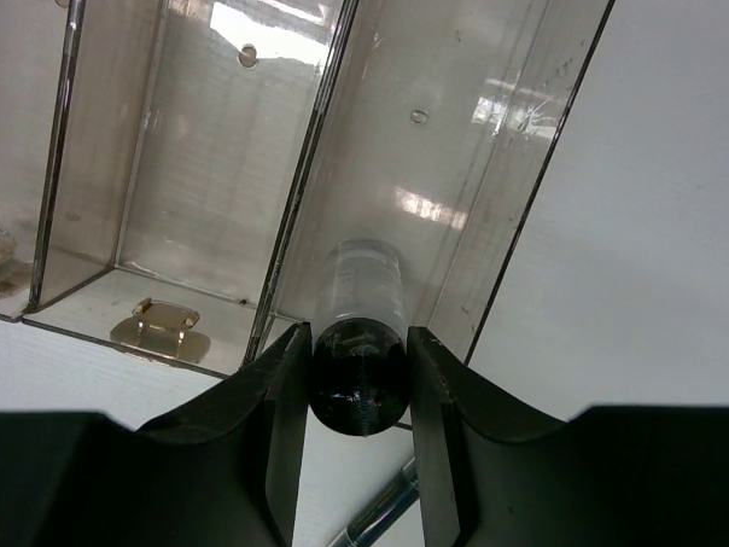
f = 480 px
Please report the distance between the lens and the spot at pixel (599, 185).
Approximately 9 in.
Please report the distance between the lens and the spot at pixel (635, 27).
Approximately 8 in.
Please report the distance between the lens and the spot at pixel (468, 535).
Approximately 3 in.
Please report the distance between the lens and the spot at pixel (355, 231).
Approximately 9 in.
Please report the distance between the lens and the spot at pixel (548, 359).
Approximately 10 in.
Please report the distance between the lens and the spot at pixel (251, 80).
Approximately 8 in.
